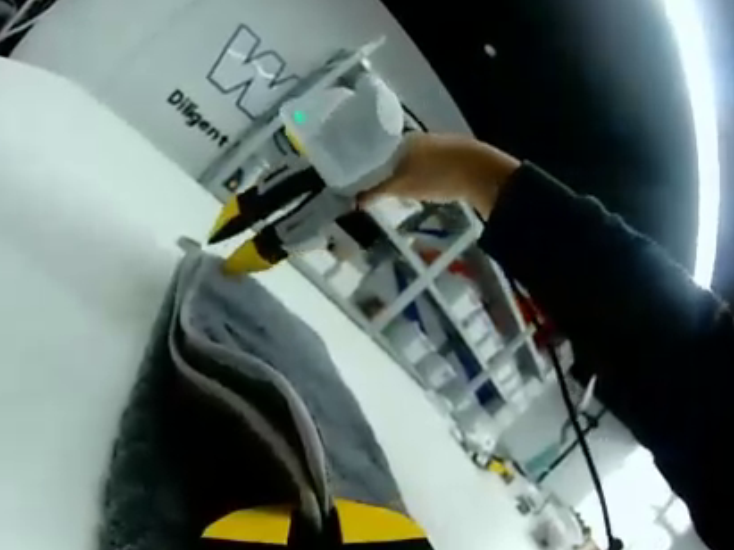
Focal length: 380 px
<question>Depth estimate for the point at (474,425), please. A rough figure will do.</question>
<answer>Approximately 168 inches.</answer>
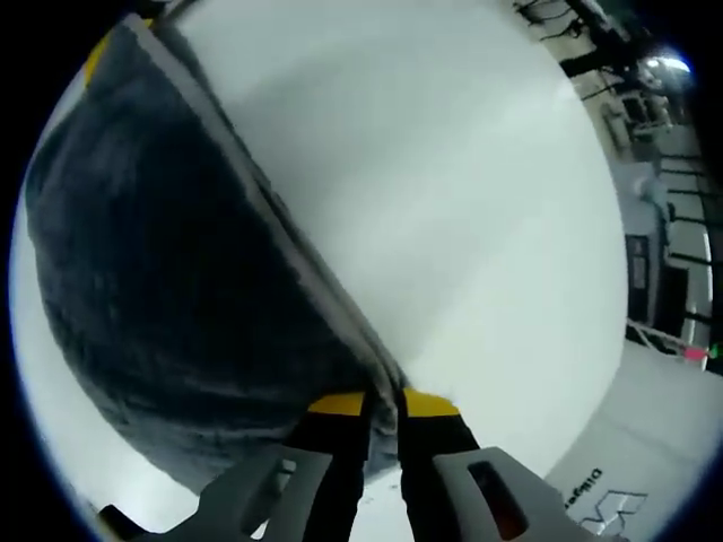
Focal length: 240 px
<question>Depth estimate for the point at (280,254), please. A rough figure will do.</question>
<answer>Approximately 4 inches.</answer>
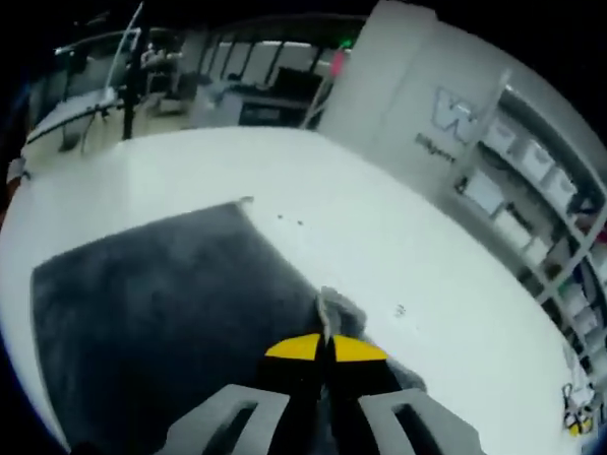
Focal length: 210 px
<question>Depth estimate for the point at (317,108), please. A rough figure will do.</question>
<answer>Approximately 99 inches.</answer>
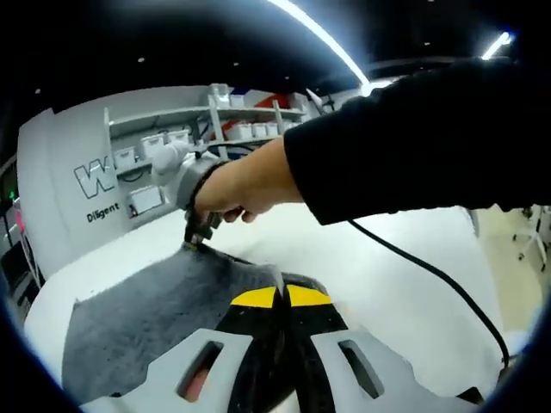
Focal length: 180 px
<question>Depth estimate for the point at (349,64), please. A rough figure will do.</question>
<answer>Approximately 108 inches.</answer>
